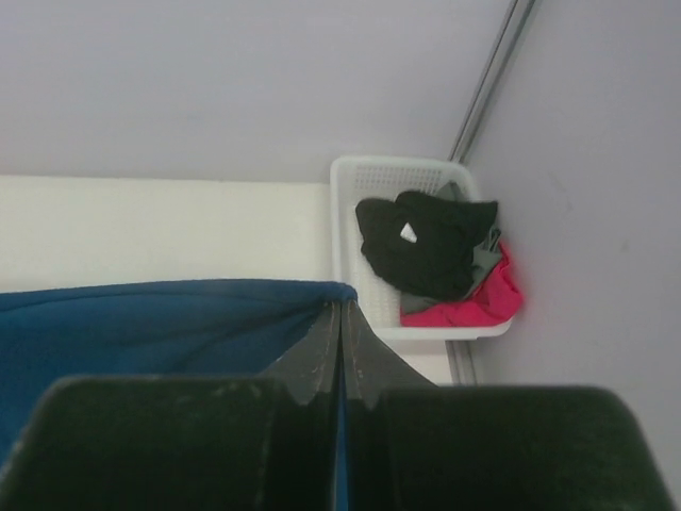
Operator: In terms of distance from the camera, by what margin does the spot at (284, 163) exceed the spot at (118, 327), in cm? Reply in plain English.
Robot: Depth difference is 64.6 centimeters.
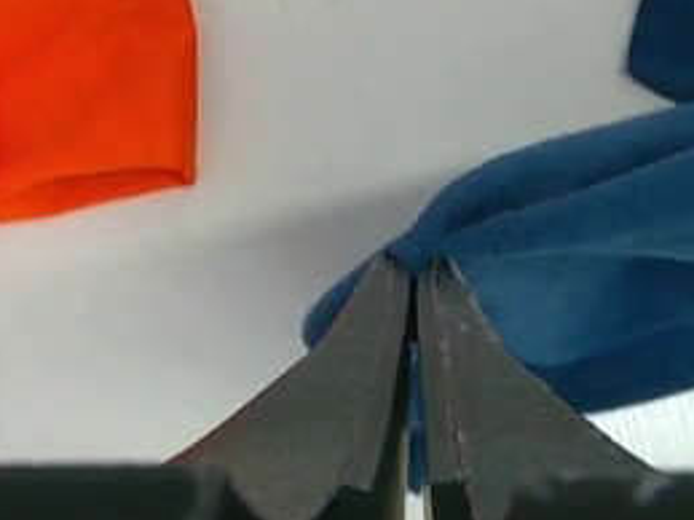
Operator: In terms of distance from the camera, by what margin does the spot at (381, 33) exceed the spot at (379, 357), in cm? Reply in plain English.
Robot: Depth difference is 43.9 centimeters.
